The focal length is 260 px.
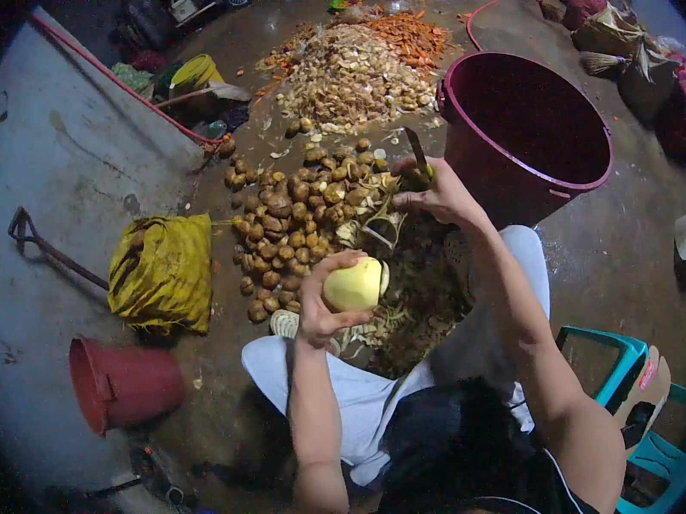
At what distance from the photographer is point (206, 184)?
4.046ft

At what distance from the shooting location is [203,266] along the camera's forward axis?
94.9cm

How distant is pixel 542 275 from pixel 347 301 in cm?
35.5

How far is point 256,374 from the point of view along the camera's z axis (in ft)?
1.408

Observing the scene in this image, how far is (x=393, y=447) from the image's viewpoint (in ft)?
1.289

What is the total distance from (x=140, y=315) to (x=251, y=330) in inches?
18.61

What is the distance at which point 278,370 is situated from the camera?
1.406 feet

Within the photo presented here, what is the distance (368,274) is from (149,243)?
2.777 feet

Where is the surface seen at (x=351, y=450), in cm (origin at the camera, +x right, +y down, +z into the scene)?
(1.1, 37.0, 40.3)

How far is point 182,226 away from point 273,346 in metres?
0.761

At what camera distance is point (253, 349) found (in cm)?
45.3

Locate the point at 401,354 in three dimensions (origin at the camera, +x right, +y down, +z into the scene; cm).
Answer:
(19.7, 33.2, 83.2)

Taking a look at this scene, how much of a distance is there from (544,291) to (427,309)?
486 mm

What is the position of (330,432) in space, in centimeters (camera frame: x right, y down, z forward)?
(-2.4, 28.8, 36.1)

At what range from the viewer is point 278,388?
42.1cm

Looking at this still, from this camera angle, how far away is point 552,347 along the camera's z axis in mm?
251

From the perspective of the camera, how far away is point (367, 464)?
0.396m
